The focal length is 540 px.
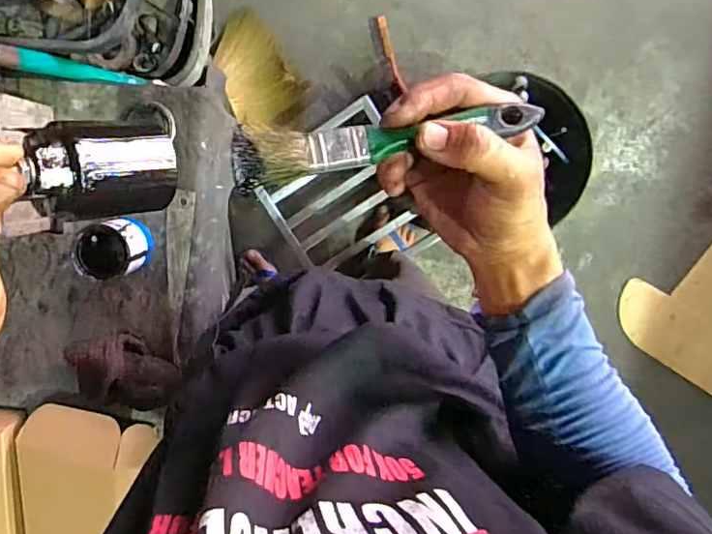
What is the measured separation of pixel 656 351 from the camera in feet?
5.208

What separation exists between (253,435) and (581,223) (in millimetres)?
1315

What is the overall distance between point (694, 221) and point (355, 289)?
124.2 centimetres

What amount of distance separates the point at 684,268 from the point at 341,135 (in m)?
1.475

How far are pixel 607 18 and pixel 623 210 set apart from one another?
1.497ft

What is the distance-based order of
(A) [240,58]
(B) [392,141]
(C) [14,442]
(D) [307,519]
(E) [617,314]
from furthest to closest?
(E) [617,314] → (A) [240,58] → (C) [14,442] → (B) [392,141] → (D) [307,519]

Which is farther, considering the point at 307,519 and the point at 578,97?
the point at 578,97

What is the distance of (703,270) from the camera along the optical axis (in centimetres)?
150.4

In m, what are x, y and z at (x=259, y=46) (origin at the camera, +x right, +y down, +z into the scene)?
(-0.241, -0.539, 1.331)

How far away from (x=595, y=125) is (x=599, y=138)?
1.80 inches

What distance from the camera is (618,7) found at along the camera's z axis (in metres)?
1.349

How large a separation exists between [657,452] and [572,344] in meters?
0.097

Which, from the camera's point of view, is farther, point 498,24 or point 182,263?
point 498,24

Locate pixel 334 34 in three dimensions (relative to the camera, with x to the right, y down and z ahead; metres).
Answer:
(-0.059, -0.568, 1.350)

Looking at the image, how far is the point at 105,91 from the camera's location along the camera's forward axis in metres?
0.796

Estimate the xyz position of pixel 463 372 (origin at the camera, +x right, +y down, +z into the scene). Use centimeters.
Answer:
(9.6, 9.7, 50.8)

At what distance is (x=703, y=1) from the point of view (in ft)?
4.896

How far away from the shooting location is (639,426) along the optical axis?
388mm

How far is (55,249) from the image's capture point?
2.728 feet

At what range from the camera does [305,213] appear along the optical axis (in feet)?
3.967

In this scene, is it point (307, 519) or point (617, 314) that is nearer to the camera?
point (307, 519)

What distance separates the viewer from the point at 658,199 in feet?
4.839

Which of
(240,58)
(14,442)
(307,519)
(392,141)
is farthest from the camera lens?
(240,58)
